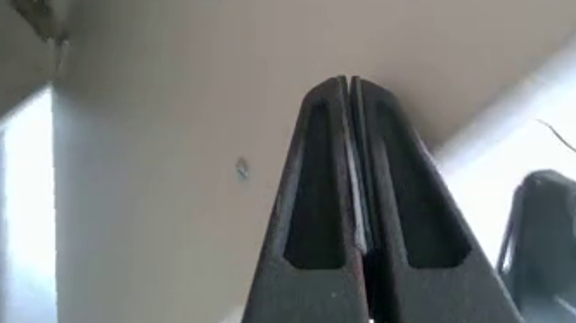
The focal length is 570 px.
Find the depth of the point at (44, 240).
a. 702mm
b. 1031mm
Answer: a.
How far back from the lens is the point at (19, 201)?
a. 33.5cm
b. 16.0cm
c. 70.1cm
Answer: c.
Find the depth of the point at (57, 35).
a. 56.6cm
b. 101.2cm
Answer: a.
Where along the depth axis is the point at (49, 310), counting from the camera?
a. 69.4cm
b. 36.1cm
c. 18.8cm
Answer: a.
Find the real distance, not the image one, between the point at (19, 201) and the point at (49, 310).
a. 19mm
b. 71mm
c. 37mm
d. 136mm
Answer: d.
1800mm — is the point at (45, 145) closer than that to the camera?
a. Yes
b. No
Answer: a.
